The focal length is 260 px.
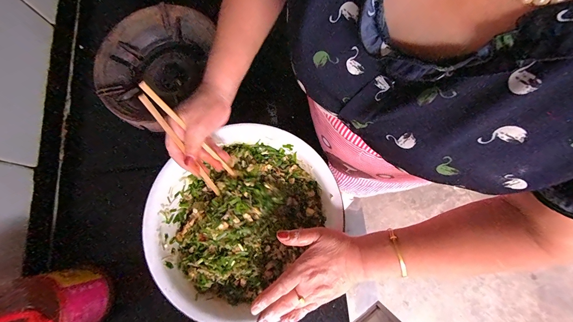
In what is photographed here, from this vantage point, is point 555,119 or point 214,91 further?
point 214,91

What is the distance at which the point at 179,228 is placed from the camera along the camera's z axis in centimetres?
43.6

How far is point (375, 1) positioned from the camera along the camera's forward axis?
0.184 metres

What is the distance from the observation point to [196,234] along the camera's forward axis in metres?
0.410

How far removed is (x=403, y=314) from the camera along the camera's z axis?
3.726 ft

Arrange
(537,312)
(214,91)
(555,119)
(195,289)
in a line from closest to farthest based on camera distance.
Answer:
(555,119) → (214,91) → (195,289) → (537,312)

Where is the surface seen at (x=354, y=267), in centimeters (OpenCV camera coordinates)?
(8.5, 13.4, 32.9)

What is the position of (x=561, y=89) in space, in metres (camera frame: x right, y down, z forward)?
(0.157, -0.041, 0.150)

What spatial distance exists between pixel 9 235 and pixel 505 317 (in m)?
1.628

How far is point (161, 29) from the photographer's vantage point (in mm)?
506

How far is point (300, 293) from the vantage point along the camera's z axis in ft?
1.078

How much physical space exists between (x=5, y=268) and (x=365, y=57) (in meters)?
0.603

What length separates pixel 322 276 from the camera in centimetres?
32.8

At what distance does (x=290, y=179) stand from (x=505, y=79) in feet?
1.000

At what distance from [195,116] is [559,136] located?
334mm

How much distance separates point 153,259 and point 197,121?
217 mm

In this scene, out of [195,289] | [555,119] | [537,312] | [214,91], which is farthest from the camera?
[537,312]

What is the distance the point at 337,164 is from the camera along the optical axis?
46.9 centimetres

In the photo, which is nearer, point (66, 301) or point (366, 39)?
point (366, 39)

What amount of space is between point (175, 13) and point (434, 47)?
0.481m

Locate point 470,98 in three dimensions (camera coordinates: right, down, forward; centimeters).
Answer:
(12.6, -4.3, 17.8)

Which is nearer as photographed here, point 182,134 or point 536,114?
point 536,114

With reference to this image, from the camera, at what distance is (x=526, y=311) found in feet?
3.619
